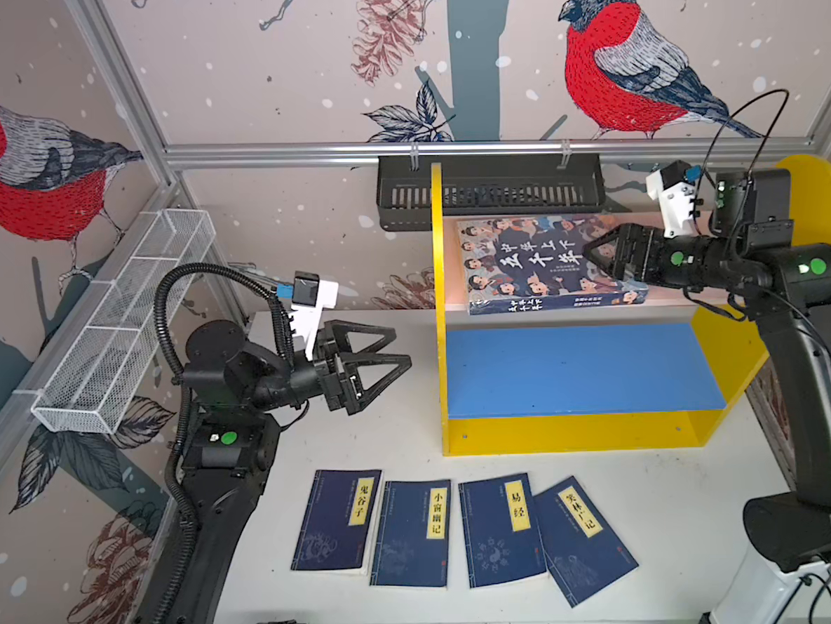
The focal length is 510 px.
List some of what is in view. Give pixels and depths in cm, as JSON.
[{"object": "rightmost tilted blue book", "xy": [579, 546], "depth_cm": 85.8}]
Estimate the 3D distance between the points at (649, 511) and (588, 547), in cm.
14.1
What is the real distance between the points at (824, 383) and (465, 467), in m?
0.630
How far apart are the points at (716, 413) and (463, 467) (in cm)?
46.4
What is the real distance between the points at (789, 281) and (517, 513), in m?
0.579
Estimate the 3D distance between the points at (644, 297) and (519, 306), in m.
0.165
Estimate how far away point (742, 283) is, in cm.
48.2
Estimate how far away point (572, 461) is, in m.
0.976
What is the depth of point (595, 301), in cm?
66.1
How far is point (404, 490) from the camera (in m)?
0.927
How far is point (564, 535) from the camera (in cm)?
87.4
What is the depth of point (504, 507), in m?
0.903
